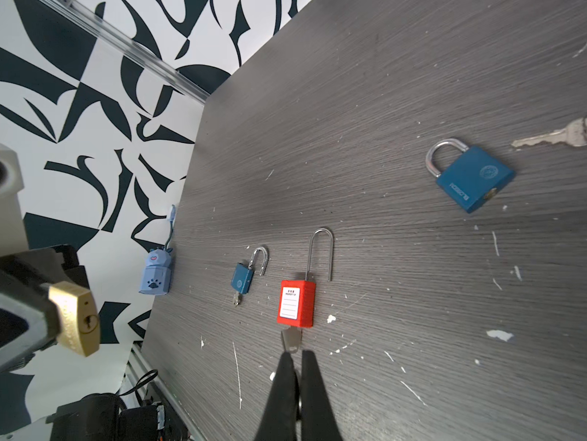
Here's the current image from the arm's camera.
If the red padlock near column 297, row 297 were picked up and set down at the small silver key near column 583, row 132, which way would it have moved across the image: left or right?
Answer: right
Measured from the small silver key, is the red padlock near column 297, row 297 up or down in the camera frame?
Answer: down
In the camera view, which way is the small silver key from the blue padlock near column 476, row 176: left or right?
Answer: right
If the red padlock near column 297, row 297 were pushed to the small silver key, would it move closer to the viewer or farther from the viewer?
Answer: closer
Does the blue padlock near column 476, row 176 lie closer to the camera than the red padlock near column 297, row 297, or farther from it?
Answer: closer
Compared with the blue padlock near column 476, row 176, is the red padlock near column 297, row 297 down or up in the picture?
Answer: down
